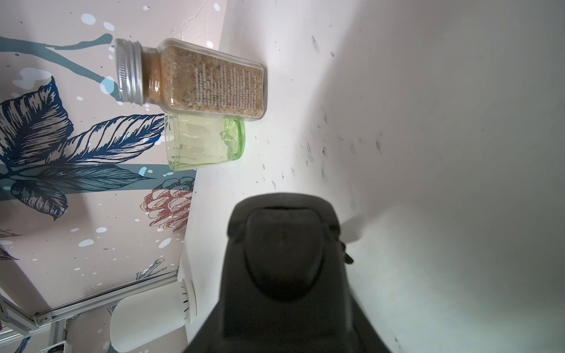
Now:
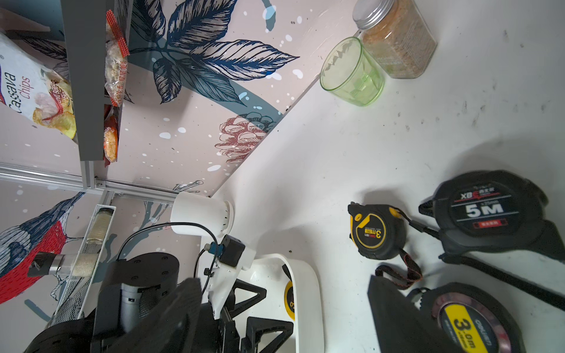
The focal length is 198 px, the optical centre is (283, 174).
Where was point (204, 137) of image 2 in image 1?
[132, 223]
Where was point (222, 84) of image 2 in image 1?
[112, 172]
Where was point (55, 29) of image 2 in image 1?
out of view
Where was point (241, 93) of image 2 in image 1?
[140, 170]
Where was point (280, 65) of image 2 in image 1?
[162, 127]
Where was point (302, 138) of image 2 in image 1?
[211, 200]
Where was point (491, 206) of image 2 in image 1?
out of view
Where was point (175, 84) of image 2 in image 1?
[56, 197]
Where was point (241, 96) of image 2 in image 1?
[142, 172]
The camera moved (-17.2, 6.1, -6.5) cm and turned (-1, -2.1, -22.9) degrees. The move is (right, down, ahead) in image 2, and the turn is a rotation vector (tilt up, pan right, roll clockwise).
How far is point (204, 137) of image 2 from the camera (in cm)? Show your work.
In image 1: (132, 223)
Lens distortion: small
Corrected for the turn = (132, 223) rotated by (1, 2.1, 22.9) degrees = (137, 159)
Disparity in x = 137 - 204 = -67 px
Pixels from centre = 137 - 283 = -146 px
Depth = (focal length * move right - pixels from centre * move ahead) / disparity = (198 * (-17.2) - (-146) * (-6.5)) / (-67) = (-3405.6 - 949) / (-67) = -4354.6 / (-67) = 65.0 cm
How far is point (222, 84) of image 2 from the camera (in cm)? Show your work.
In image 1: (112, 172)
Lens distortion: small, but non-square pixels can throw off triangulation
Depth by eye: about 51.6 cm
